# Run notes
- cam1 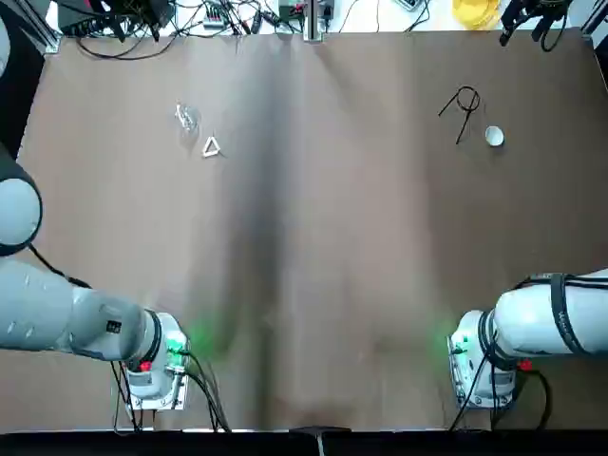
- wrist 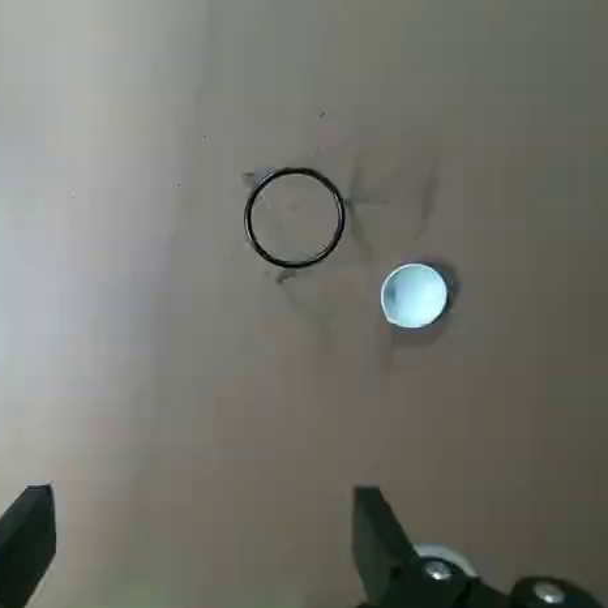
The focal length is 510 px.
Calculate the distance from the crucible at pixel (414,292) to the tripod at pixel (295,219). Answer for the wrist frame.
14.7 centimetres

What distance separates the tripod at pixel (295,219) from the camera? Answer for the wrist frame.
53.2 centimetres

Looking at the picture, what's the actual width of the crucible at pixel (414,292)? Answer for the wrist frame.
6.7 centimetres

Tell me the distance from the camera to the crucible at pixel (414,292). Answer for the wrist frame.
53.0 centimetres

